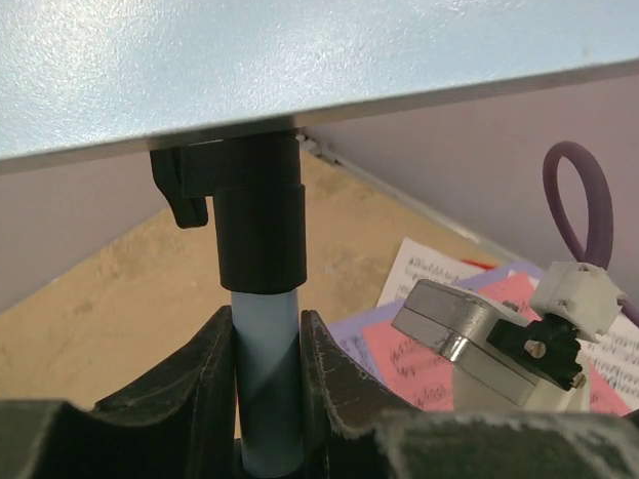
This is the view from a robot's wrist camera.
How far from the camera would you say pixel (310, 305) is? Close to 528 millimeters.
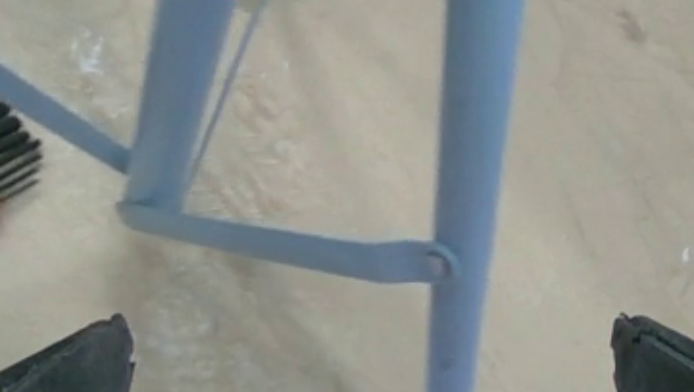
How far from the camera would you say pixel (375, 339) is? Close to 328 millimeters.
